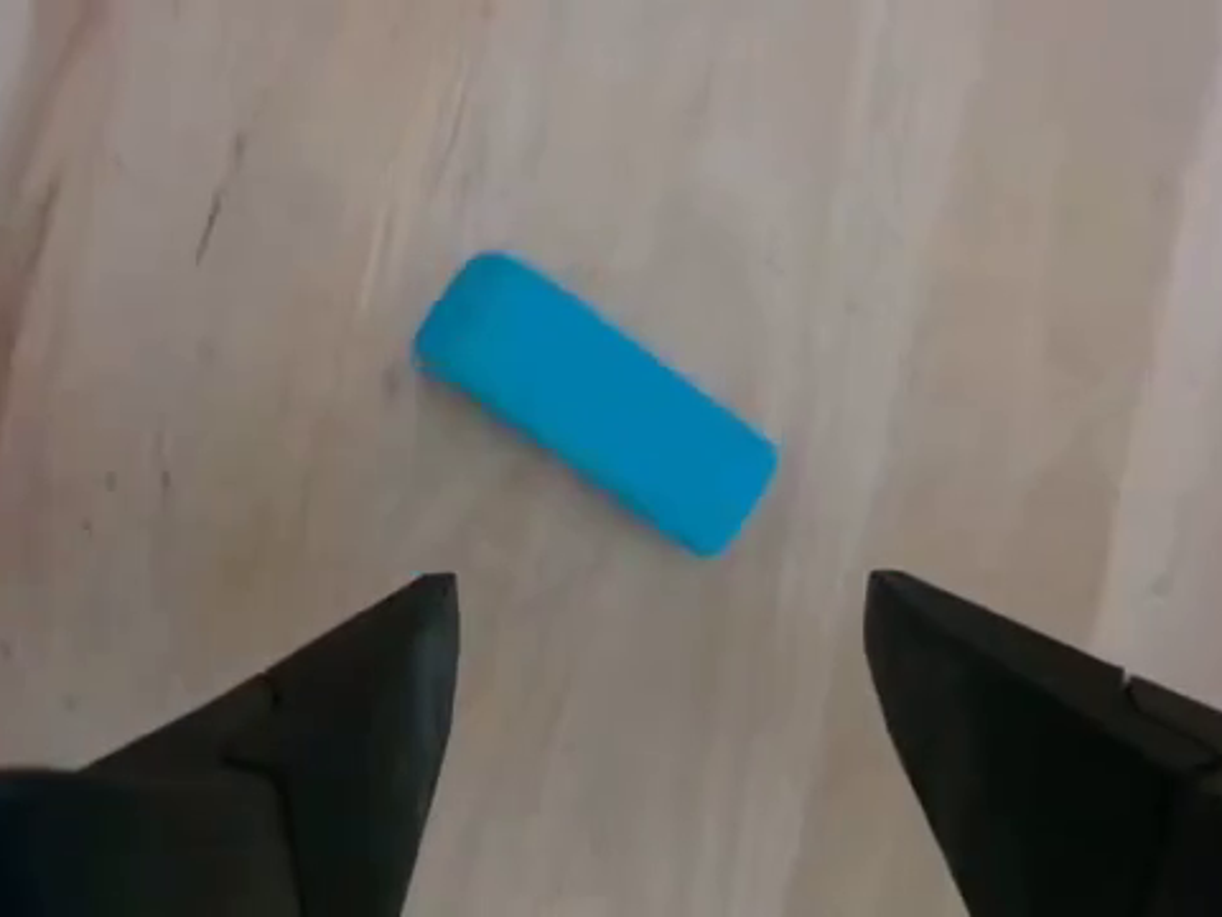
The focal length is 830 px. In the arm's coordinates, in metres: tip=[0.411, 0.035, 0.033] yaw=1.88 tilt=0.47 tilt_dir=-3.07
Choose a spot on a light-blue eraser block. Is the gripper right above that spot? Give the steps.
Light-blue eraser block: at (512, 342)
Going straight down, the gripper lands at: (620, 589)
Offset right in the image: about -0.019 m
Offset up in the image: about 0.039 m
Image right, in the arm's axes = (cos(yaw), sin(yaw)) = (cos(1.88), sin(1.88)) = (-0.304, 0.953)
Image up, in the arm's axes = (-sin(yaw), cos(yaw)) = (-0.953, -0.304)
Move = offset right * image right + offset up * image up = -0.019 * (-0.304, 0.953) + 0.039 * (-0.953, -0.304) = (-0.031, -0.030) m
New position = tip + move = (0.411, 0.035) + (-0.031, -0.030) = (0.380, 0.005) m
Distance to move = sqrt((-0.031)^2 + (-0.030)^2) = 0.043 m
Lined up (within 0.02 m)? 0.043 >= 0.02, so no
